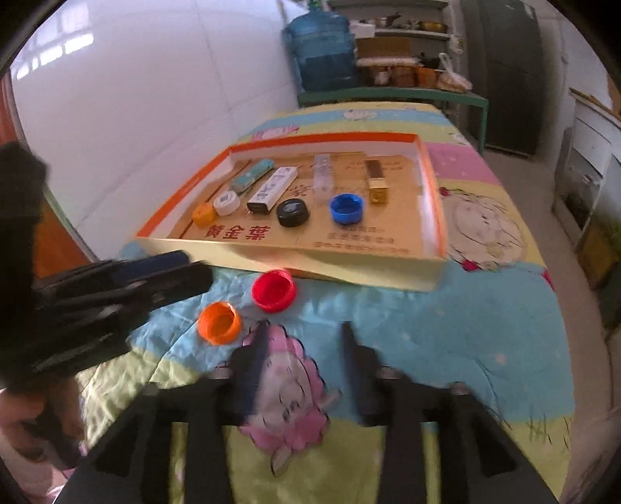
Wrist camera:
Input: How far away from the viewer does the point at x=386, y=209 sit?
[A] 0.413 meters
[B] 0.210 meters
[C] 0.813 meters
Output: [B] 0.210 meters
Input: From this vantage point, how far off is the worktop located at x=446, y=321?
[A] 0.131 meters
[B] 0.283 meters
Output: [A] 0.131 meters
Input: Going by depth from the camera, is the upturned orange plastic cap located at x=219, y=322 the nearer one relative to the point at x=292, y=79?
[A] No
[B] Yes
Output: [B] Yes
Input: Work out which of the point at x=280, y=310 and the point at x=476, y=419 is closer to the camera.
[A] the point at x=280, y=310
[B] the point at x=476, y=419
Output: [B] the point at x=476, y=419
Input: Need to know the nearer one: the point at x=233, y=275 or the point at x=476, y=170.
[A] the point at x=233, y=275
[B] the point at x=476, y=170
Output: [A] the point at x=233, y=275
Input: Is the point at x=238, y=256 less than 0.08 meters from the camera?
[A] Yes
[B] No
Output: [B] No
